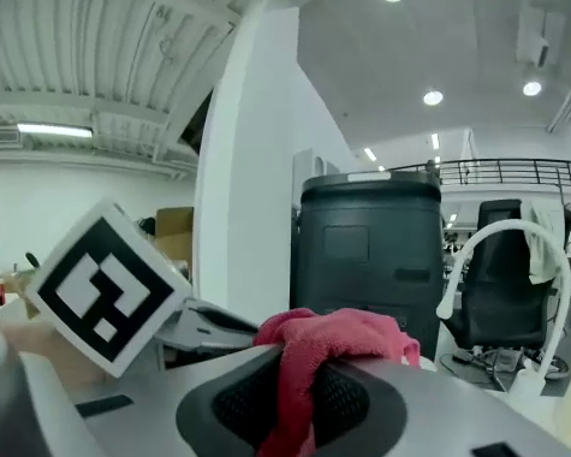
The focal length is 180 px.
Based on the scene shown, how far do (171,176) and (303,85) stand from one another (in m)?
3.134

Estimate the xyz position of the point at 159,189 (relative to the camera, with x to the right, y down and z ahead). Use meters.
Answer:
(-2.672, -0.888, 3.478)

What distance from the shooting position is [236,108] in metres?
0.536

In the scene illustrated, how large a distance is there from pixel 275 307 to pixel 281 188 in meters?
0.418

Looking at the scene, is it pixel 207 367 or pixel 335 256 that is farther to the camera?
pixel 335 256

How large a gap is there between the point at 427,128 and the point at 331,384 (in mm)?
6935

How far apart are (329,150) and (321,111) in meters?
0.724

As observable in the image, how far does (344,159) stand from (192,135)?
2.537 meters

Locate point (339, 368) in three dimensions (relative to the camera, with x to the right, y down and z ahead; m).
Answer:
(0.023, 0.061, 0.063)

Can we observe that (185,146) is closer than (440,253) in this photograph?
No

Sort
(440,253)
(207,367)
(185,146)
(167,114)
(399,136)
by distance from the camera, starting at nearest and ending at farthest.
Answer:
(207,367) < (440,253) < (167,114) < (185,146) < (399,136)

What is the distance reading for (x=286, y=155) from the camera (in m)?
0.669

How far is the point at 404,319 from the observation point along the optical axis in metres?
0.484

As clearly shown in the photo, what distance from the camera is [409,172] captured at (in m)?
0.490

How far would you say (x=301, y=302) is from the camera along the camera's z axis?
663 millimetres

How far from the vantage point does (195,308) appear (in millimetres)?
146

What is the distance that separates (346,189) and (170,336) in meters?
0.604

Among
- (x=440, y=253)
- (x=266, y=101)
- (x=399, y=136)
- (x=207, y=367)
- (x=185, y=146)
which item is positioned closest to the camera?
(x=207, y=367)

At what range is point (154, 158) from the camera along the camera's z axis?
2.968m

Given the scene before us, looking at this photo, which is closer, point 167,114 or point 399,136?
point 167,114

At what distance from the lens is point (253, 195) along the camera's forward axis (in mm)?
552

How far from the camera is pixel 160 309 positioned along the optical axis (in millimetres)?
74

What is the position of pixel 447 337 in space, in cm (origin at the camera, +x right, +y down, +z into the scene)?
(153.9, 98.1, 115.9)
